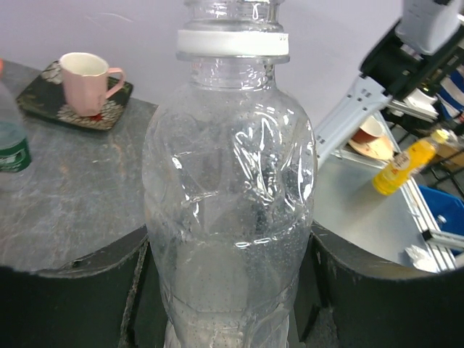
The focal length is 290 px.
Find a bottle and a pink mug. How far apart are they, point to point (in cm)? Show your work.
Bottle: pixel (419, 154), depth ~ 70.1 cm
Pink mug: pixel (85, 72), depth ~ 56.3 cm
Difference across the image ~ 77.3 cm
Depth difference = 70.1 - 56.3 = 13.8 cm
Total distance = sqrt(difference across the image**2 + depth difference**2) = sqrt(77.3**2 + 13.8**2) = 78.5 cm
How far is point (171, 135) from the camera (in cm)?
7.5
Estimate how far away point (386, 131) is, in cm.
108.1
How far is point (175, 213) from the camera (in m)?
0.072
